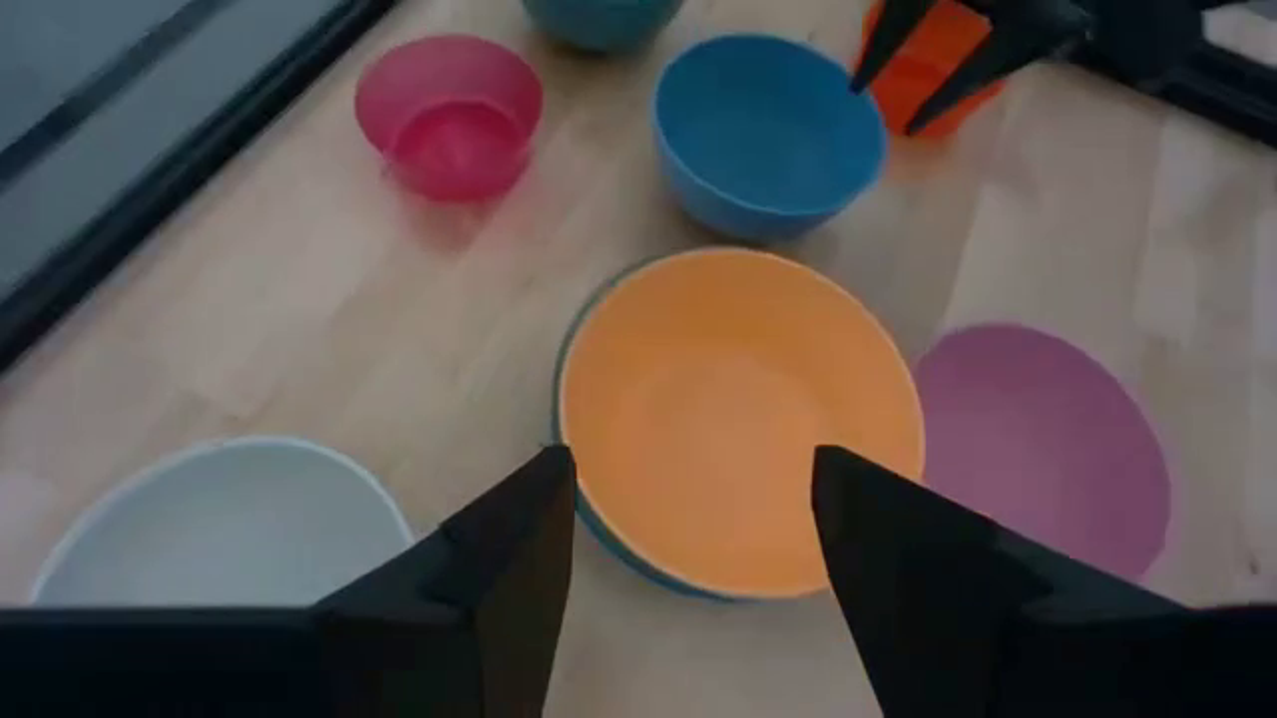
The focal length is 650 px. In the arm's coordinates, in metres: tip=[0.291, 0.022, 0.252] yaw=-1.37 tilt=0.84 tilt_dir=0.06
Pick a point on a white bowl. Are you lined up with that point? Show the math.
White bowl: pixel (254, 521)
Where the gripper would land if lowered straight down: (593, 631)
Offset right in the image ≈ -0.169 m
Offset up in the image ≈ 0.046 m
Image right, in the arm's axes = (cos(yaw), sin(yaw)) = (cos(-1.37), sin(-1.37)) = (0.199, -0.980)
Image up, in the arm's axes = (-sin(yaw), cos(yaw)) = (0.980, 0.199)
Move = offset right * image right + offset up * image up = -0.169 * (0.199, -0.980) + 0.046 * (0.980, 0.199) = (0.011, 0.175) m
Target = tip + move = (0.291, 0.022) + (0.011, 0.175) = (0.302, 0.197) m
Distance to move = sqrt(0.011^2 + 0.175^2) = 0.175 m
Lined up (within 0.02 m)? 0.175 >= 0.02, so no
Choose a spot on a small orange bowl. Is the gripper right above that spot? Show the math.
Small orange bowl: pixel (733, 367)
Where the gripper would land if lowered straight down: (593, 631)
Offset right in the image ≈ 0.073 m
Offset up in the image ≈ 0.137 m
Image right, in the arm's axes = (cos(yaw), sin(yaw)) = (cos(-1.37), sin(-1.37)) = (0.199, -0.980)
Image up, in the arm's axes = (-sin(yaw), cos(yaw)) = (0.980, 0.199)
Move = offset right * image right + offset up * image up = 0.073 * (0.199, -0.980) + 0.137 * (0.980, 0.199) = (0.149, -0.044) m
Target = tip + move = (0.291, 0.022) + (0.149, -0.044) = (0.440, -0.022) m
Distance to move = sqrt(0.149^2 + (-0.044)^2) = 0.155 m
Lined up (within 0.02 m)? 0.155 >= 0.02, so no
